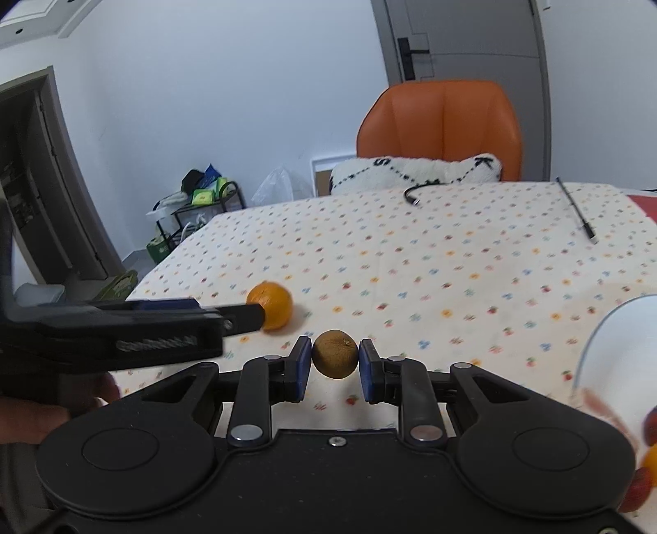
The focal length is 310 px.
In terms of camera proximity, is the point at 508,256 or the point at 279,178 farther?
the point at 279,178

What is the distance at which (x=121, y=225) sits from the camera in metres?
2.178

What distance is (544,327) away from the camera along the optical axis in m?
0.183

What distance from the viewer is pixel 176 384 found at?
2.96 inches

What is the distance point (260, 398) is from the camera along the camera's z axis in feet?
0.229

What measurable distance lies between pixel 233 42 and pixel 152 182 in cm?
117.3

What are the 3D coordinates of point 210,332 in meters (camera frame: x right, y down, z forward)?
(-0.053, 0.026, 0.118)

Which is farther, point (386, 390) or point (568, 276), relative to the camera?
point (568, 276)

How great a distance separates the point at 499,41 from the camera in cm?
105.3

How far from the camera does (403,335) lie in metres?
0.212

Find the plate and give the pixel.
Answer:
(607, 328)

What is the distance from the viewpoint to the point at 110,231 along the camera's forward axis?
2163 millimetres

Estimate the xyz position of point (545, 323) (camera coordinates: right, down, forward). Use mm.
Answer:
(153, 39, 185)

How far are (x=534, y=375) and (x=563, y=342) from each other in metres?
0.038

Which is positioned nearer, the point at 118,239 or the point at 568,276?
the point at 568,276

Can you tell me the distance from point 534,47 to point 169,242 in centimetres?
257.3

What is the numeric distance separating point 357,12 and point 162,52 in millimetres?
1227

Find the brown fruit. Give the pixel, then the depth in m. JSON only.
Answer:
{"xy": [335, 353], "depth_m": 0.124}

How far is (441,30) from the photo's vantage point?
3.600ft
